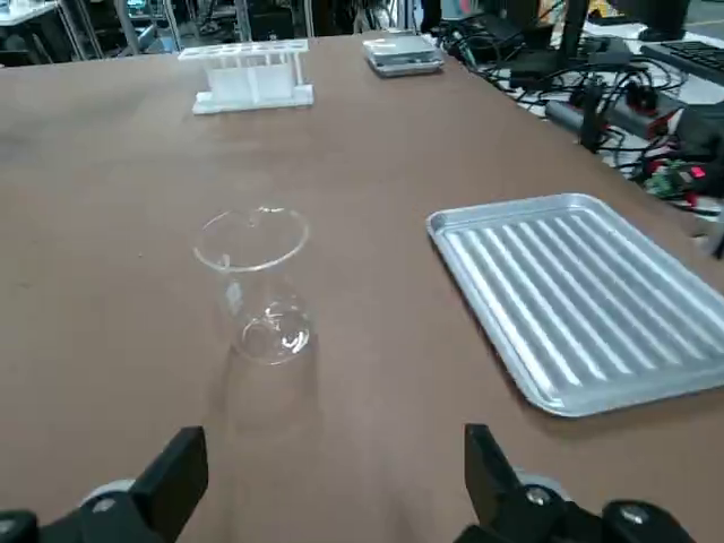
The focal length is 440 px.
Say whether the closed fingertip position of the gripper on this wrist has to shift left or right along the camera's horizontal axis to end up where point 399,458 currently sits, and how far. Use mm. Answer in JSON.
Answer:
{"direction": "right", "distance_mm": 31}

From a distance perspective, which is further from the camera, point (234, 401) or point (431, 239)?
point (431, 239)

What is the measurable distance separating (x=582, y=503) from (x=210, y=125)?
0.758 meters

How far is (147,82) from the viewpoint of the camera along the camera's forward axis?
1010 millimetres

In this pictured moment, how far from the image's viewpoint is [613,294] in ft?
1.248

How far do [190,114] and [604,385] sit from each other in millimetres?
801

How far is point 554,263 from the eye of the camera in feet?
1.366

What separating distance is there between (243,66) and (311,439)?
2.368 ft

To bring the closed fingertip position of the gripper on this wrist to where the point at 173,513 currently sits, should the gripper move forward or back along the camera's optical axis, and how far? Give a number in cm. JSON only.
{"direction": "back", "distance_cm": 4.1}

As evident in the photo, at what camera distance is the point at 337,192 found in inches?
21.60

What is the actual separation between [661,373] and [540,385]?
89 mm

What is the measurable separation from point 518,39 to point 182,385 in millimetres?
1005

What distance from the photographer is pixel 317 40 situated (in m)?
1.280

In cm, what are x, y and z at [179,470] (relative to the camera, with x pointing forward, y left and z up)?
(11.9, 5.0, -5.4)

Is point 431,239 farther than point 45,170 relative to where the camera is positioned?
No

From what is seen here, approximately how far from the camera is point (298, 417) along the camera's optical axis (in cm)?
30.1

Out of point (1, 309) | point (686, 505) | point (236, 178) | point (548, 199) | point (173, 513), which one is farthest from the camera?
point (236, 178)

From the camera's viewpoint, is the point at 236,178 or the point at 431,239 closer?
the point at 431,239

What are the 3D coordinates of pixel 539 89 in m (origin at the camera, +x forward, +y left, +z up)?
(0.834, -0.336, 0.352)

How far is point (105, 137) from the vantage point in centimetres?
74.0

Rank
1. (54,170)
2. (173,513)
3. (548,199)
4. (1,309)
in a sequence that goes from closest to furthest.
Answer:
1. (173,513)
2. (1,309)
3. (548,199)
4. (54,170)

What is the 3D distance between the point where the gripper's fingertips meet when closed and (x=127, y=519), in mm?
77

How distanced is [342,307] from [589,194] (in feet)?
1.121

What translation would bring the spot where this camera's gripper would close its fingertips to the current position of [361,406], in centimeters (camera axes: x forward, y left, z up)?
(15.0, -0.7, -3.8)

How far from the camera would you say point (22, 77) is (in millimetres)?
1097

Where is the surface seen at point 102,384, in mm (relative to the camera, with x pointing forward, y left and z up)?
(330, 198, -84)

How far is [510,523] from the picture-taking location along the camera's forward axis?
86mm
